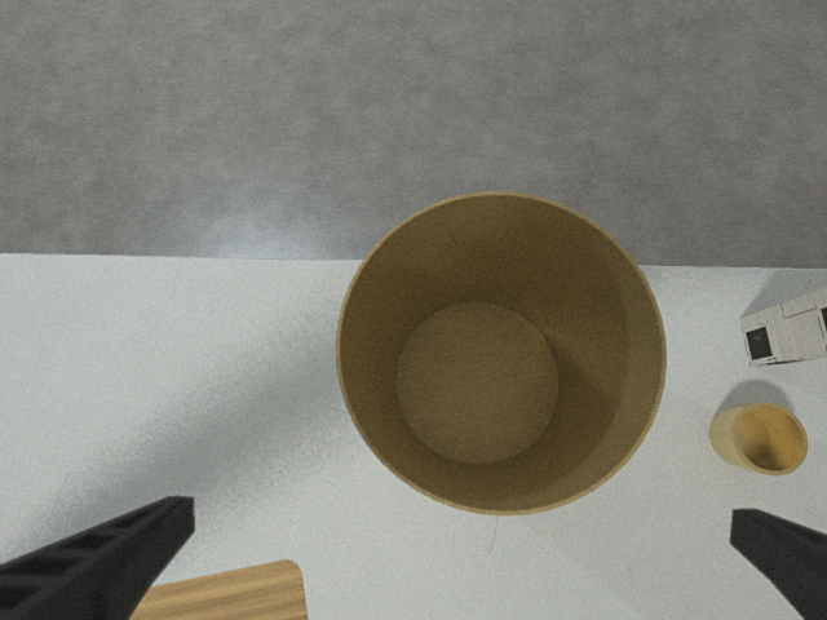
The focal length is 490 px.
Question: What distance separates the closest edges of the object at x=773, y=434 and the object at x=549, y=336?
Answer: 94 millimeters

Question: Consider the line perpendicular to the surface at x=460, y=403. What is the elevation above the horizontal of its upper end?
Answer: 90°

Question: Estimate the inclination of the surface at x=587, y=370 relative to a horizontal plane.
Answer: 89°

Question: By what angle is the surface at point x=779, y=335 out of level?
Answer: 90°

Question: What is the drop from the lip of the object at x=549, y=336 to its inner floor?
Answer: 156 millimeters

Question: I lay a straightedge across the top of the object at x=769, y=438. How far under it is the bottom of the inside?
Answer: 28 millimeters

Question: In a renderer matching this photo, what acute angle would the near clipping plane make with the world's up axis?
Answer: 76°

